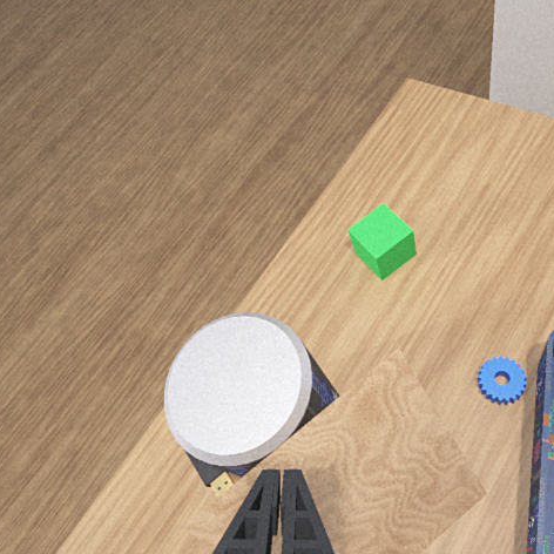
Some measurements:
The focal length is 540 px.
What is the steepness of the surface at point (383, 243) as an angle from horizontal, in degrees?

1 deg

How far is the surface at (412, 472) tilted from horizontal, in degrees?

64 deg

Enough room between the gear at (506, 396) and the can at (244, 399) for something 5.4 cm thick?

yes

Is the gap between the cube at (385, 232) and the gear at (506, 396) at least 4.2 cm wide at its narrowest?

yes

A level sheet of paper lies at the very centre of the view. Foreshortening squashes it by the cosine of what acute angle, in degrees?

33 deg

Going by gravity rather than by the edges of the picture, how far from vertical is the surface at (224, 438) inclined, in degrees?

90 deg

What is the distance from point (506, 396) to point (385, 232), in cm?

12.6 cm

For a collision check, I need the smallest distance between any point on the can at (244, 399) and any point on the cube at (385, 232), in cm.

8.3 cm

